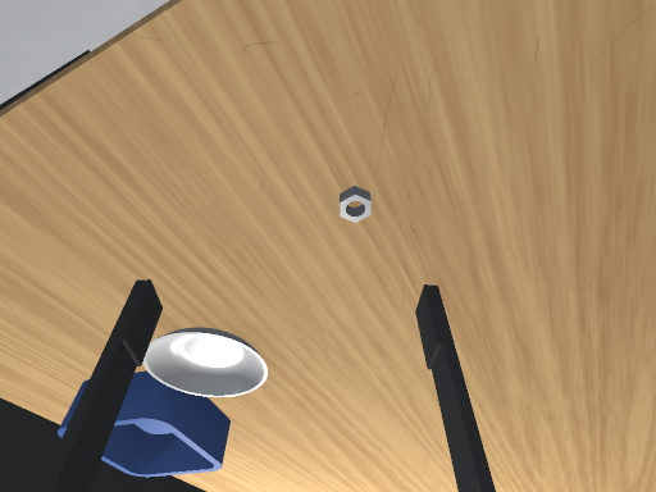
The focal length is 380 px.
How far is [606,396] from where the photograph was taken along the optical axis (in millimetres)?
353

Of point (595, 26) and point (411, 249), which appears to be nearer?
point (595, 26)

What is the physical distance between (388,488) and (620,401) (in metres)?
0.327

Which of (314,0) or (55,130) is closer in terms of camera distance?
(314,0)

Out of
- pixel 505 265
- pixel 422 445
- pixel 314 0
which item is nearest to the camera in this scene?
pixel 314 0

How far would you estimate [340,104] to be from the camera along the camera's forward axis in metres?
0.172

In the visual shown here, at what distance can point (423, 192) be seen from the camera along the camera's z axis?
0.669 ft

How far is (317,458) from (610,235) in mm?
398

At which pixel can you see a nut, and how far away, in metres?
(358, 210), 0.208 metres

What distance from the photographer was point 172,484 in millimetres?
824

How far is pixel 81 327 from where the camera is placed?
0.946ft

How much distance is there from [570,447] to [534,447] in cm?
4.0

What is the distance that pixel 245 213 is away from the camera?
0.214 m

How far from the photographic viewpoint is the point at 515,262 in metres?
0.238

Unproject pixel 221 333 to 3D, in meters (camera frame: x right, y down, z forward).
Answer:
(-0.074, 0.061, 0.265)

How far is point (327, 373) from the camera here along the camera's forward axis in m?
0.330

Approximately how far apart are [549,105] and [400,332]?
17.9 centimetres

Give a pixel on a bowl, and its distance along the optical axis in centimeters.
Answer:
(205, 363), 31.3 centimeters

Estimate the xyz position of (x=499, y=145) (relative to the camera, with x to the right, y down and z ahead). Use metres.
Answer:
(0.083, -0.049, 0.185)

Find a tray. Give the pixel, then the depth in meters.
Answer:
[158, 442], 0.407 meters
